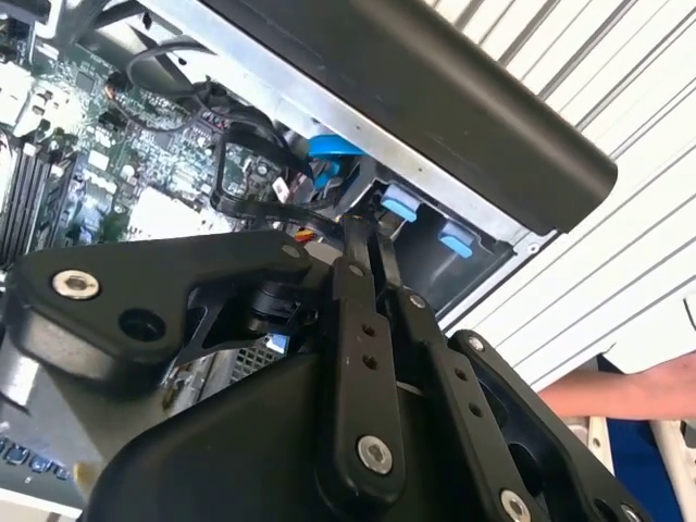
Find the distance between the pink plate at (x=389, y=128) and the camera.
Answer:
No pink plate in view
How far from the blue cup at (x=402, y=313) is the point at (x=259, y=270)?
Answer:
No blue cup visible
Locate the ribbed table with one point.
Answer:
(x=654, y=218)
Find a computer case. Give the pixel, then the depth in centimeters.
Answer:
(x=435, y=97), 14.6 cm
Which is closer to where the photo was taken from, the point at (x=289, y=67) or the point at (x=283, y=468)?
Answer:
The point at (x=283, y=468)
